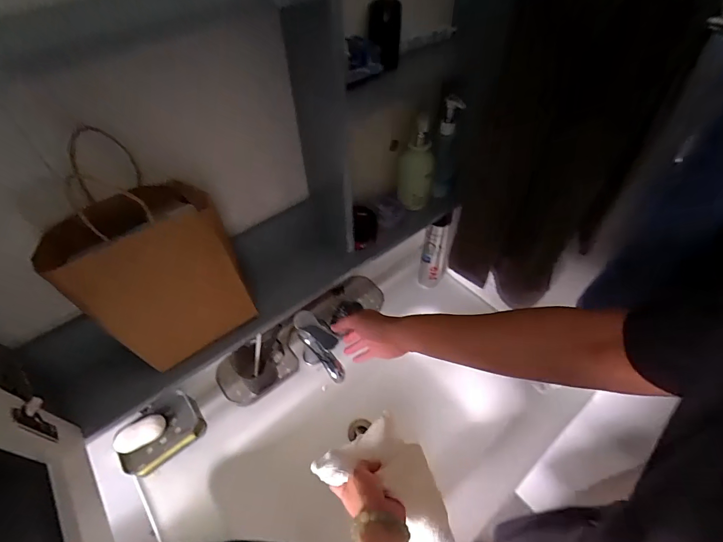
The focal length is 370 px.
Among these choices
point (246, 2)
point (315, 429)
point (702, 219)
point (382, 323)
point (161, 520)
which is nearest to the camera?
point (246, 2)

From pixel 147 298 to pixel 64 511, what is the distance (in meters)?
0.223

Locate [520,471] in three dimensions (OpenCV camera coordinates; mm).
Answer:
(301, 379, 701)

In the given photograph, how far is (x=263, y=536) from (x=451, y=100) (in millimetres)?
834

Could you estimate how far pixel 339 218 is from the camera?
62.4 cm

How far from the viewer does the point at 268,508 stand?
0.702 m

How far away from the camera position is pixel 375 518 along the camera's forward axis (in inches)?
17.44

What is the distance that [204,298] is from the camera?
18.48 inches

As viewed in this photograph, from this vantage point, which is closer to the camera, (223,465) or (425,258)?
(223,465)

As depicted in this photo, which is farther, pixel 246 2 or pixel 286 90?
pixel 286 90

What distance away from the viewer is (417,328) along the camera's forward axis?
537mm

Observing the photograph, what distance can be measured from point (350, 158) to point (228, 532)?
70.2 centimetres

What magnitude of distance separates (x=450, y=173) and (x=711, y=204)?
347 millimetres

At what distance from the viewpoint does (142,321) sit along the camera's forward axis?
0.430 m

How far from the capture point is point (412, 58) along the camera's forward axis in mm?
556

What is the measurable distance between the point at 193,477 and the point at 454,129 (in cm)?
78.4

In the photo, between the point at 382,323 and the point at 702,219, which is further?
the point at 382,323

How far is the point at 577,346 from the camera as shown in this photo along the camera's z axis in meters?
0.424

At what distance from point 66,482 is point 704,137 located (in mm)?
759

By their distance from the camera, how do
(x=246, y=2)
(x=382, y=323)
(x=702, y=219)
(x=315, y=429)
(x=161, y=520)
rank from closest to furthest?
(x=246, y=2), (x=702, y=219), (x=382, y=323), (x=161, y=520), (x=315, y=429)

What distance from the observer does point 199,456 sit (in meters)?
0.680

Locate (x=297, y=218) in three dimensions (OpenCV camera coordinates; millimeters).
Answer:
(-105, -88, 608)

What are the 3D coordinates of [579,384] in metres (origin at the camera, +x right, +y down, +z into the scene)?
(0.254, 0.132, 0.433)
